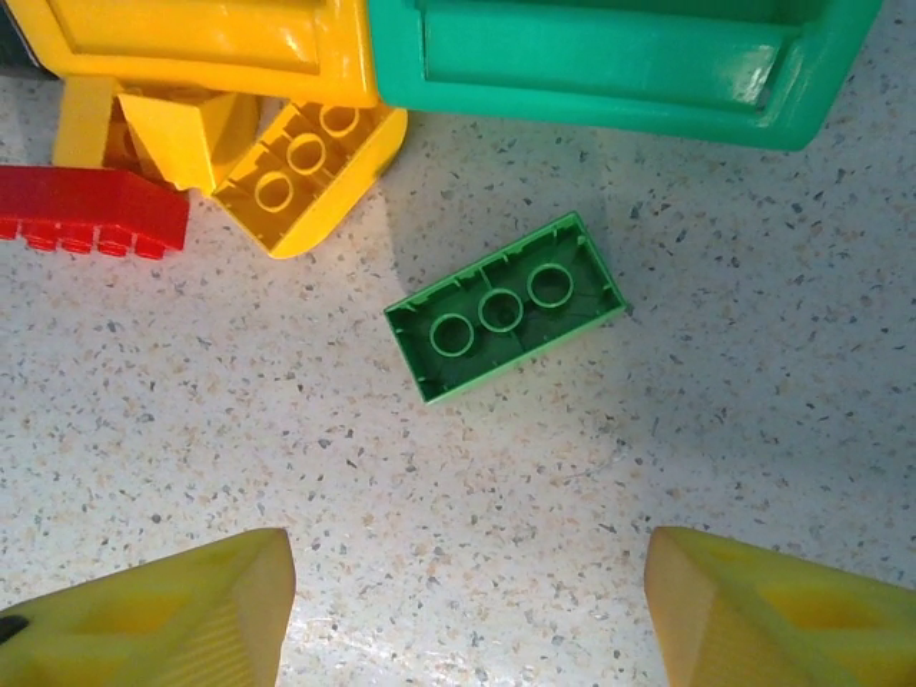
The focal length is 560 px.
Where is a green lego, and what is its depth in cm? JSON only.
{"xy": [541, 289], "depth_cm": 17.1}
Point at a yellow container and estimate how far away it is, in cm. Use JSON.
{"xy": [281, 49], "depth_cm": 16.4}
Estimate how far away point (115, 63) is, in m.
0.179
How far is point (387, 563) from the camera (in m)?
0.185
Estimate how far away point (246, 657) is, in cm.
7.5
